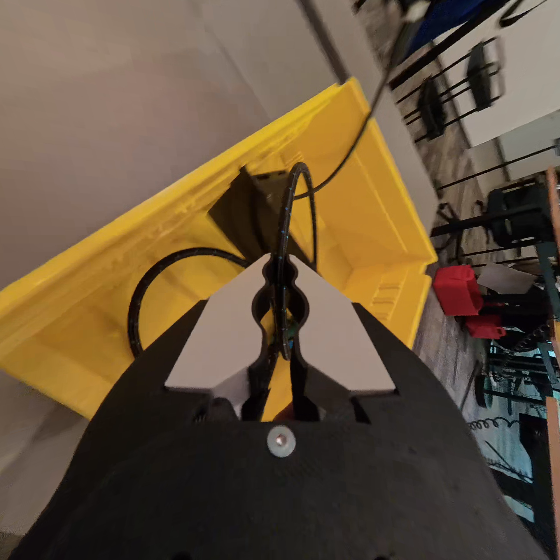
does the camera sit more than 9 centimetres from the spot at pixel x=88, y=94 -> yes
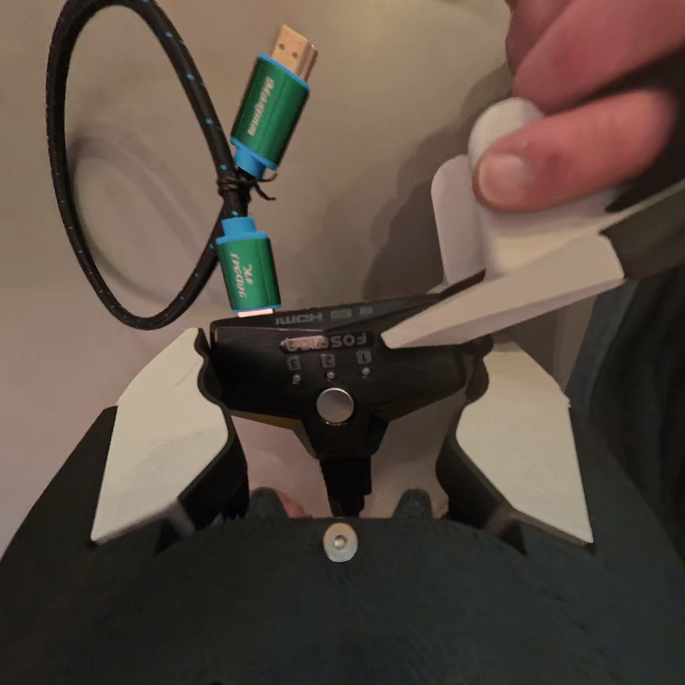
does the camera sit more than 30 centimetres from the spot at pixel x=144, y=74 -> no
